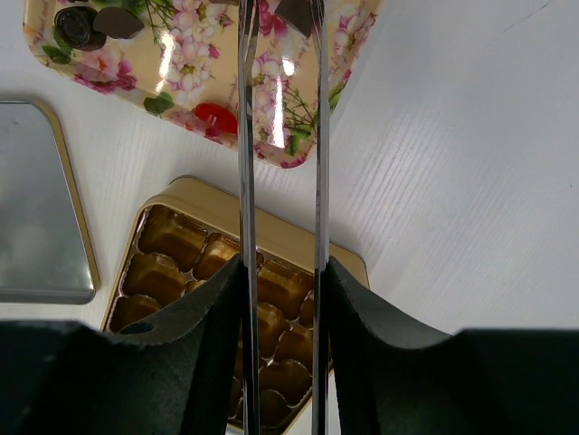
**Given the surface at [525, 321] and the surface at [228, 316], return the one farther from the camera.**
the surface at [525, 321]

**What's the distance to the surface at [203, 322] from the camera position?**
0.076 metres

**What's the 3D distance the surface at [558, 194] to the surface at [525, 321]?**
0.120 metres

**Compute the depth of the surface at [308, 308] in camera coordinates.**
0.267 metres

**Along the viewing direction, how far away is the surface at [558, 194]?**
0.266 metres

